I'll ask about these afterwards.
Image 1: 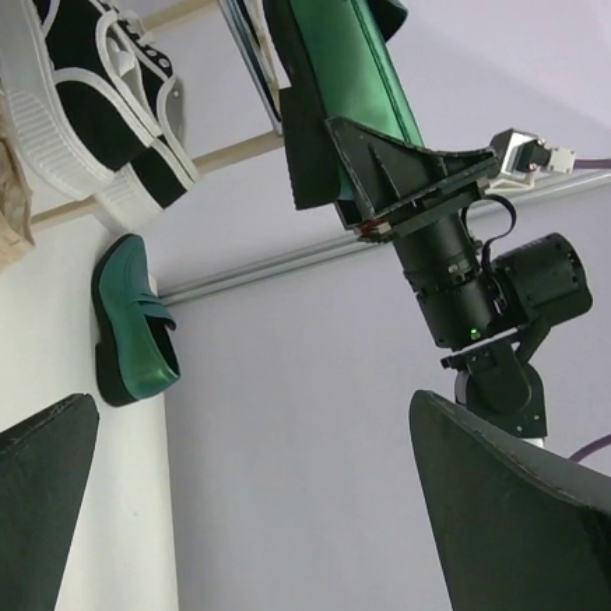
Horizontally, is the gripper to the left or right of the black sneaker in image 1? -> Right
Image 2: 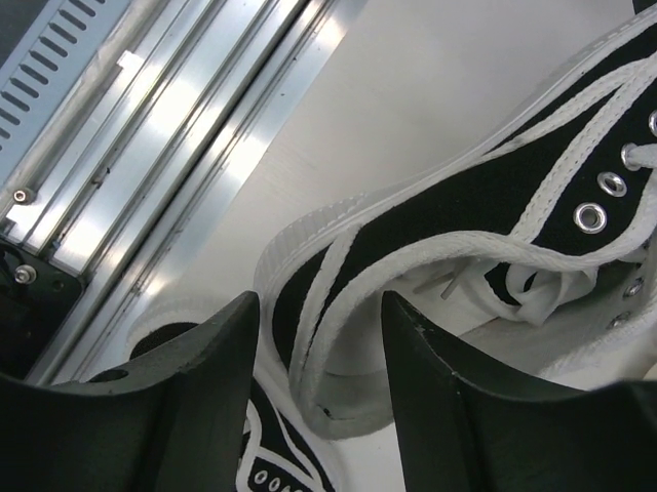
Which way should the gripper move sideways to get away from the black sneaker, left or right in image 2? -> Left
